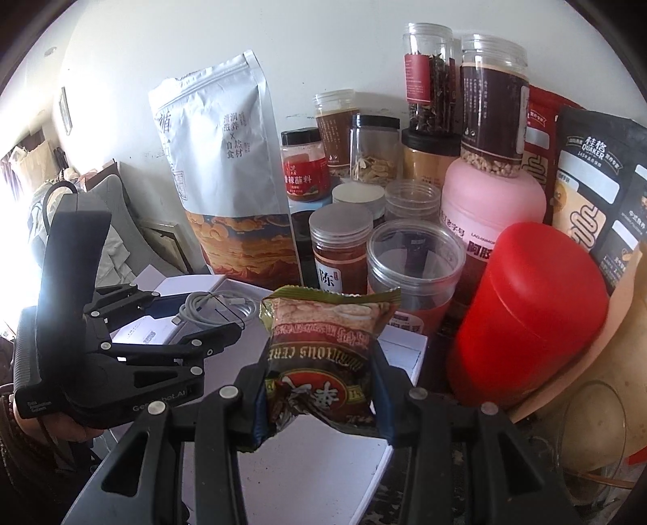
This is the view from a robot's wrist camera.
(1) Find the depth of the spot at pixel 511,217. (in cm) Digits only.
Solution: 14.9
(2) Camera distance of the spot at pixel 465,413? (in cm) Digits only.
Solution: 6.6
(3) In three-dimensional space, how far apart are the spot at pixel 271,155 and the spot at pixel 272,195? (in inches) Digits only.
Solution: 1.4
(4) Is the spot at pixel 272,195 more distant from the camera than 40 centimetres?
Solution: no
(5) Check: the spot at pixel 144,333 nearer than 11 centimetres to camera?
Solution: no
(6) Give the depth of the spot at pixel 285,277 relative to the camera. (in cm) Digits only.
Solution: 26.7
